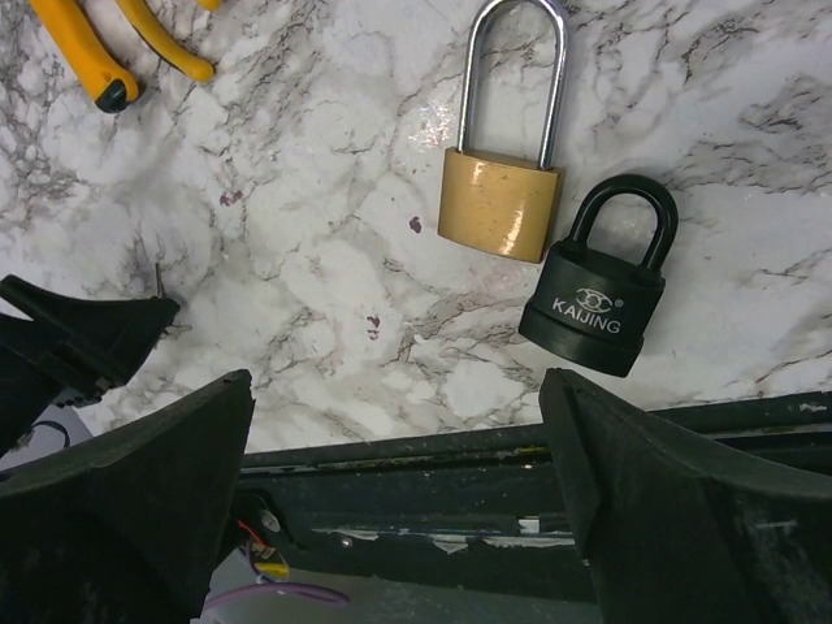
Someone directly in front of the camera, looking back at it, wants to face the black padlock at (597, 293). Should they turn right or left? left
Nudging the black padlock at (597, 293) so it sits nearer the image's vertical centre line means moving it which way, left or right? left
Do you agree or disagree: the gripper isn't to the right of the brass padlock at (501, 202) in the wrist camera image. agree
